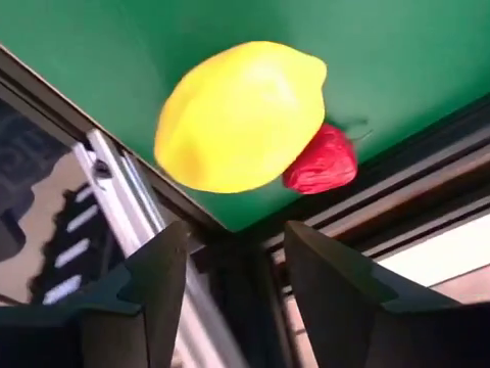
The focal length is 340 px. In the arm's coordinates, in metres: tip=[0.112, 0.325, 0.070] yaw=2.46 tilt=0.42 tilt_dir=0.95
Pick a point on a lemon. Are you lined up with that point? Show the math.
Lemon: pixel (240, 115)
Spot straight below the gripper: (239, 172)
Gap right in the image ≈ -0.001 m
Gap up in the image ≈ 0.024 m
Image right, in the arm's axes = (cos(yaw), sin(yaw)) = (cos(2.46), sin(2.46)) = (-0.777, 0.630)
Image up, in the arm's axes = (-sin(yaw), cos(yaw)) = (-0.630, -0.777)
Move = gap right * image right + gap up * image up = -0.001 * (-0.777, 0.630) + 0.024 * (-0.630, -0.777) = (-0.014, -0.019) m
Goal = tip + move = (0.112, 0.325) + (-0.014, -0.019) = (0.098, 0.306) m
Length of the move = sqrt((-0.014)^2 + (-0.019)^2) = 0.024 m
Lined up (within 0.02 m)? 0.024 >= 0.02, so no
